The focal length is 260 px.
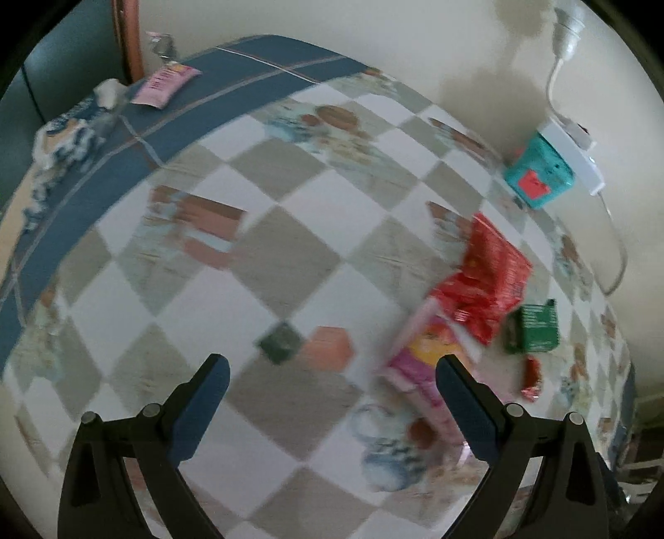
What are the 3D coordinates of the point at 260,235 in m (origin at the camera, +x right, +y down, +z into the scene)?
(-0.050, -0.035, 0.174)

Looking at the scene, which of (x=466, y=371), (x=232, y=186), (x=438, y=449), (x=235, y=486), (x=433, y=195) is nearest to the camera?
(x=466, y=371)

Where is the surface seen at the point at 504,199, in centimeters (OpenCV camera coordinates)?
(21.9, -10.8, 25.5)

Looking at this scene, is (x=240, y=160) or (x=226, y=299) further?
(x=240, y=160)

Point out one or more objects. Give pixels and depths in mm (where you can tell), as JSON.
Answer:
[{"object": "pink pack", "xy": [423, 369], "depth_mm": 131}, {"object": "red bag", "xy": [490, 280], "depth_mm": 157}, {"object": "green pack", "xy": [533, 328], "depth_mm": 167}, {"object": "blue-white bag", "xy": [62, 137]}]

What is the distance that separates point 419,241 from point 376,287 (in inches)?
2.35

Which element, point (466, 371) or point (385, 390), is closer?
point (466, 371)

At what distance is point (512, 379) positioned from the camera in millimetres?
175

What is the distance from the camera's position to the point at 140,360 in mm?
128

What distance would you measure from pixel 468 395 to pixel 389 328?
0.095m

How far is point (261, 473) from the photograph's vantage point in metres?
0.122

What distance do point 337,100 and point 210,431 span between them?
35.0 cm

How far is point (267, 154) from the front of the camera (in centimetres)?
20.1

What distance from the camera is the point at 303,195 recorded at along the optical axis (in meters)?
0.192

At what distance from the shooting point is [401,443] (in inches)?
5.66

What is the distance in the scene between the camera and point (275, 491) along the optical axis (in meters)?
0.118

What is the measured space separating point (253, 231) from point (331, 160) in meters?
0.101

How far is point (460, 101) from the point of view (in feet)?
0.916
